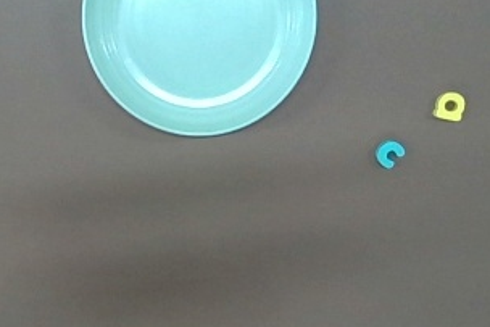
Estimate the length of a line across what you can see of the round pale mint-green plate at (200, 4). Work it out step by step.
Physical size ≈ 19.5 cm
Opposite edges: (83, 16), (315, 16)
Apparent size = 315 − 83 = 232 px
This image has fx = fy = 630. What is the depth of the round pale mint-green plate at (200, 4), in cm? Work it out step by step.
Depth = focal length × physical size / apparent size = 630 × 19.5 / 232 = 53.0 cm
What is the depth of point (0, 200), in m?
0.585
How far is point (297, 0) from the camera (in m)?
0.526
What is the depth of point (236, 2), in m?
0.538
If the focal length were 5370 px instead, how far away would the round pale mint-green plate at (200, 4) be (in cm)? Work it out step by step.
Depth = focal length × physical size / apparent size = 5370 × 19.5 / 232 = 451.4 cm
